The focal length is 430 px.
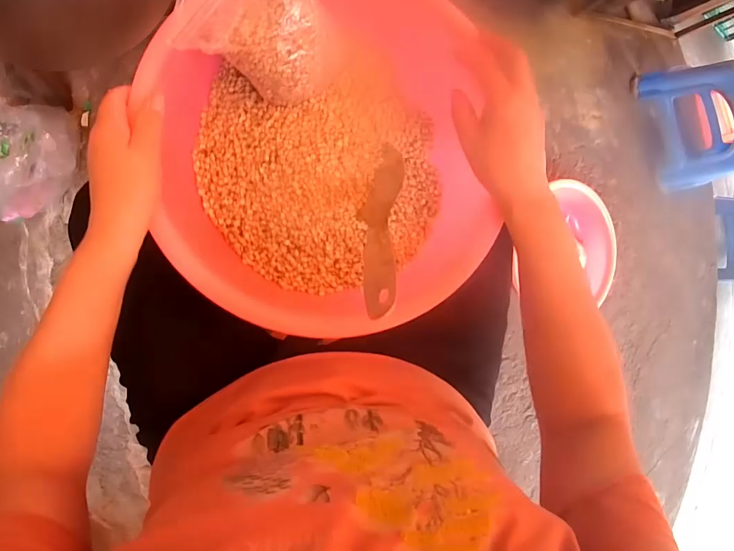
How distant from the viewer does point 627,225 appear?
1.032 m

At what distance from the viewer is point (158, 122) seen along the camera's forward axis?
27.3 centimetres

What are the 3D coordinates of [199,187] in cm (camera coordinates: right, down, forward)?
(-15.1, -8.0, 36.5)

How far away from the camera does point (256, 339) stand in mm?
415

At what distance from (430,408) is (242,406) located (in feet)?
0.527

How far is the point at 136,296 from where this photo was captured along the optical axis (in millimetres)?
384

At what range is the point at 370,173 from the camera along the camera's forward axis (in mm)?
389

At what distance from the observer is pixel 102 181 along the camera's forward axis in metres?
0.247

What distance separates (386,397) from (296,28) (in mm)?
307

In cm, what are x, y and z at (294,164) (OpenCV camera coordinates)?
(-6.0, -9.4, 35.3)

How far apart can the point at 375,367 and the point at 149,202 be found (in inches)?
9.08

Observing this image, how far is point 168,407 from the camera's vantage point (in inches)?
15.53

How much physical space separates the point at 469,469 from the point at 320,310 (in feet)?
0.600

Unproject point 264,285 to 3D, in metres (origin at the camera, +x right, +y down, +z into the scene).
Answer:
(-0.085, 0.009, 0.354)

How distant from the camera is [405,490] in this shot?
0.707ft

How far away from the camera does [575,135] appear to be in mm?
967
